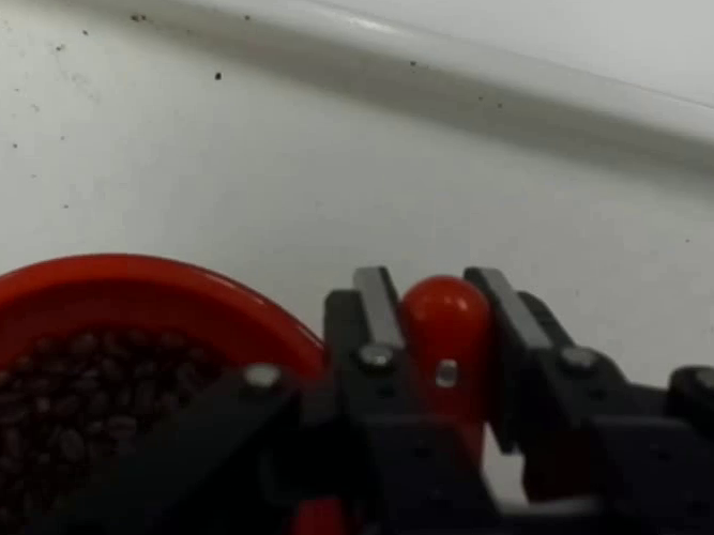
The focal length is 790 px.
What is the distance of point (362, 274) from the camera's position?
165 mm

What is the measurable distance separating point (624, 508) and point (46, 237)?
223mm

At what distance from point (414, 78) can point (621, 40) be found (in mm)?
78

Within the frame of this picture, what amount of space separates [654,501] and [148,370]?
0.19 m

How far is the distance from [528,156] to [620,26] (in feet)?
0.19

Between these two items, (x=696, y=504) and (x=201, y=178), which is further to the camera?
(x=201, y=178)

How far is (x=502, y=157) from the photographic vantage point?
274 mm

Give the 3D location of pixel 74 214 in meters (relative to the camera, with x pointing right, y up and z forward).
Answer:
(-0.099, 0.019, 0.267)

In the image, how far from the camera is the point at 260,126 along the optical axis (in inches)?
10.62

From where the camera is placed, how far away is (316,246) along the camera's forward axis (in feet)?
0.89

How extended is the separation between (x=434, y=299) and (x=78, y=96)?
172 mm

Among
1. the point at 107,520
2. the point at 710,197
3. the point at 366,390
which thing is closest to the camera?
the point at 107,520

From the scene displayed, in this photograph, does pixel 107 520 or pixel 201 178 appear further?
pixel 201 178

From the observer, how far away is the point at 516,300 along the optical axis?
0.516ft

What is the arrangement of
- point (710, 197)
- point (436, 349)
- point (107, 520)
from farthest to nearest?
point (710, 197) > point (436, 349) > point (107, 520)

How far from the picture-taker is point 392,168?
0.27 m

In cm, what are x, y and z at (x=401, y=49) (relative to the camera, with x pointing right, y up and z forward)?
(1.4, 6.9, 24.8)

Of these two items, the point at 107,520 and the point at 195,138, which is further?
the point at 195,138

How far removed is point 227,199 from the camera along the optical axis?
270 millimetres

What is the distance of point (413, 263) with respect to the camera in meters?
0.27

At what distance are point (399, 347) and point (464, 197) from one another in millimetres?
147

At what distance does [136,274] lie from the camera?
219mm

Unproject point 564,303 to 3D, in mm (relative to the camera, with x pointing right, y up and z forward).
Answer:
(70, -12, 275)
